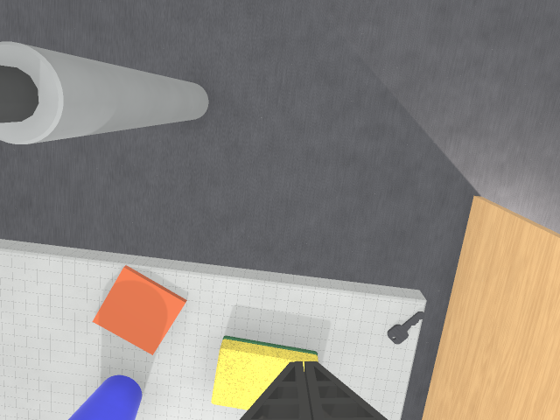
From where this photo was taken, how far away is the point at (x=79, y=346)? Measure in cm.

46.7

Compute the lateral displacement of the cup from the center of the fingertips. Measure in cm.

left: 17.0

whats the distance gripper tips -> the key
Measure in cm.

32.7

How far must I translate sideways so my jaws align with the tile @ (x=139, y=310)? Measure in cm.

left: 15.0

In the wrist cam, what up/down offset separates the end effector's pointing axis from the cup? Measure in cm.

down: 17.3

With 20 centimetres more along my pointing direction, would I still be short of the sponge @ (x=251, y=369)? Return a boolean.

true

